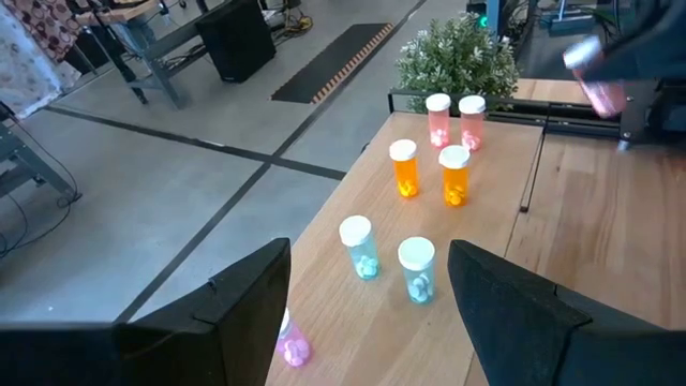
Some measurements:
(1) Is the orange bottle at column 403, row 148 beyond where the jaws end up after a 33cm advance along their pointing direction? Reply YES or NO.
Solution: NO
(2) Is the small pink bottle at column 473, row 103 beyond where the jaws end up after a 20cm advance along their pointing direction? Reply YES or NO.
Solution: YES
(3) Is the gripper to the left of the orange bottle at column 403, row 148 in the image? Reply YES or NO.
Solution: YES
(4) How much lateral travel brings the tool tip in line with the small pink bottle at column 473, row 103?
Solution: Estimate: 12.7cm right.
